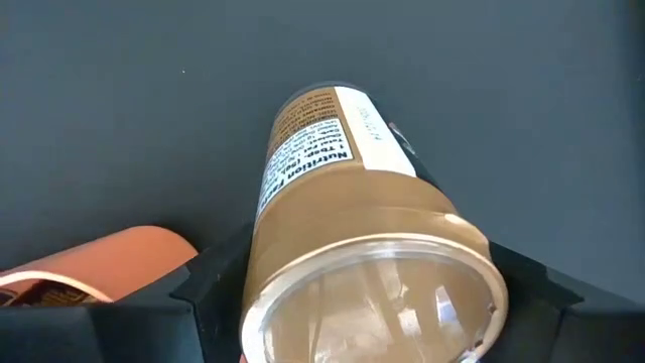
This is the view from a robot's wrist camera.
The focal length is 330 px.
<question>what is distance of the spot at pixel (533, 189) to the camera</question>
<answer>17.7 cm</answer>
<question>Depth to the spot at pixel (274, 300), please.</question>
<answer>6.6 cm</answer>
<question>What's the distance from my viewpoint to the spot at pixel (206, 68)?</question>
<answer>16.8 cm</answer>
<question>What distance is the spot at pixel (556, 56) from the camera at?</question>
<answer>15.9 cm</answer>
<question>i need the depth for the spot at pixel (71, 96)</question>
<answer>17.4 cm</answer>
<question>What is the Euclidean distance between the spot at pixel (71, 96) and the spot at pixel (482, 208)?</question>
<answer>23.3 cm</answer>
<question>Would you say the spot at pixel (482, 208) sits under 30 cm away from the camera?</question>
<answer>yep</answer>
